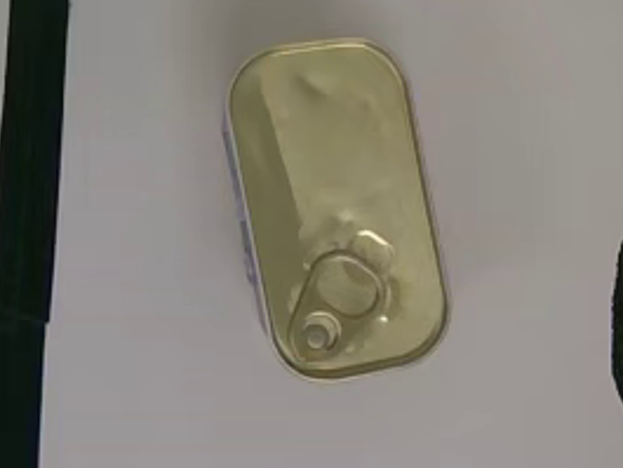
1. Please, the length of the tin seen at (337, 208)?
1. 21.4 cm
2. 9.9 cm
2. 9.9 cm
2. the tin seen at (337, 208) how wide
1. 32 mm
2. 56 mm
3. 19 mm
2. 56 mm
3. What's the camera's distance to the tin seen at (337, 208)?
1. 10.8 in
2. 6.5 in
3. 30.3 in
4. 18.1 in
1. 10.8 in
